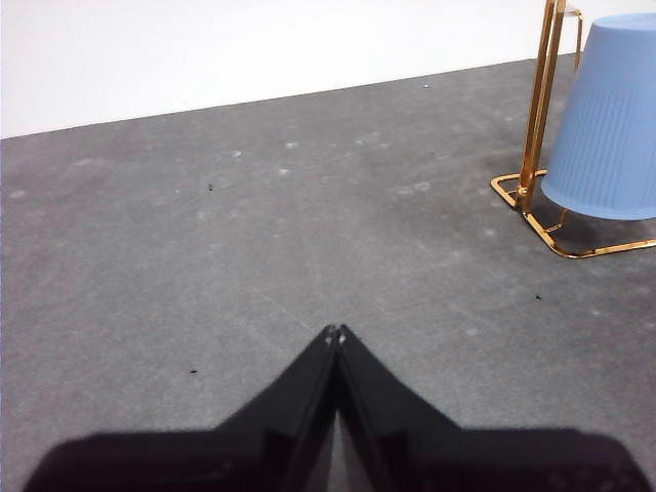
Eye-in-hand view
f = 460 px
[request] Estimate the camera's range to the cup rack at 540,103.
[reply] around 337mm
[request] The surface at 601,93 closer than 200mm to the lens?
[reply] no
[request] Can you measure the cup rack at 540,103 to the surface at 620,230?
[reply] around 115mm
